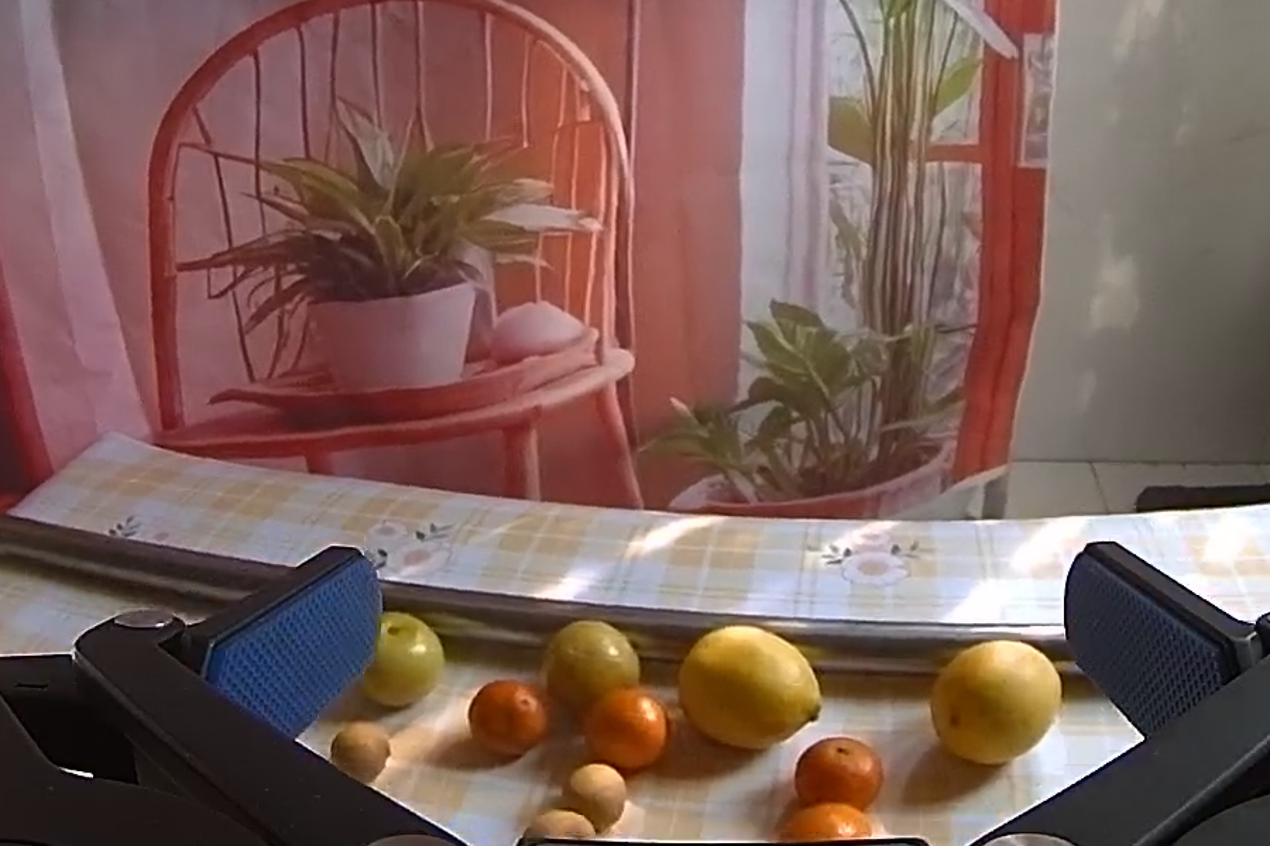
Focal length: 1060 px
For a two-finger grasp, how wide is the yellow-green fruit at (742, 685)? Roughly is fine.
Approximately 6cm.
